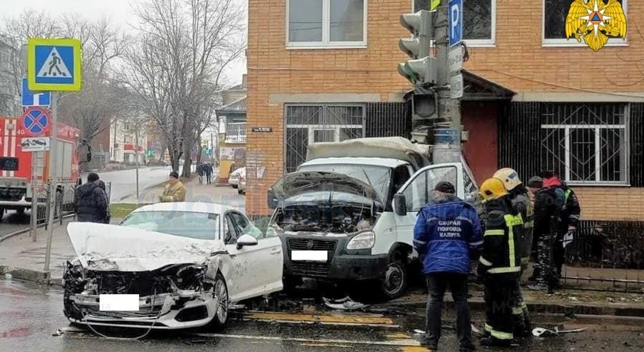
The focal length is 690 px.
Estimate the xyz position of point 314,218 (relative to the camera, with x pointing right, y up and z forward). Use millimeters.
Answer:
(-105, -619, 9898)

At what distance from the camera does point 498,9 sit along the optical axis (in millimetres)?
15312

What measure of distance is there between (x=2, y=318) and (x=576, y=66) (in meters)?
12.5

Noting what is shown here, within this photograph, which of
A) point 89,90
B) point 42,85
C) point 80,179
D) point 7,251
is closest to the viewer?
point 42,85

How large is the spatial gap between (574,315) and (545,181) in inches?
90.3

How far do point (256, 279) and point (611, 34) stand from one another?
10.7 meters

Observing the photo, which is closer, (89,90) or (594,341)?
(594,341)

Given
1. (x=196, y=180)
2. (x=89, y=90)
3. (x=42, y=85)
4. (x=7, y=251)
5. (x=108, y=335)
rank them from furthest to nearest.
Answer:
(x=89, y=90) → (x=196, y=180) → (x=7, y=251) → (x=42, y=85) → (x=108, y=335)

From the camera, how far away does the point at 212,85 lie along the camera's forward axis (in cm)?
3812

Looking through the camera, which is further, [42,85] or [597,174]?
[597,174]

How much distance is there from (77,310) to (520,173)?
425 inches

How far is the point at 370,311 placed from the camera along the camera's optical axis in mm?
8953

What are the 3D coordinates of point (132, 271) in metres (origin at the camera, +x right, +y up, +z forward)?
(-1.89, -0.95, 6.88)

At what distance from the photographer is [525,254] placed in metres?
7.98

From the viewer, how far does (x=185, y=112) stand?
103ft

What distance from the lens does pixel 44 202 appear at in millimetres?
19703

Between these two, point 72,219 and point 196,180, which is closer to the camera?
point 72,219

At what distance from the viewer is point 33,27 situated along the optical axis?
5816 centimetres

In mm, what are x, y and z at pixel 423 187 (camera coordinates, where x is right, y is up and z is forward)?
(1528, -177, 10320)

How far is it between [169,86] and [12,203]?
48.5 ft

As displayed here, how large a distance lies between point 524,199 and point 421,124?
278 centimetres

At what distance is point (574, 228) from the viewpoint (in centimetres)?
1052

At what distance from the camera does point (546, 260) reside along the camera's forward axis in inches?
392
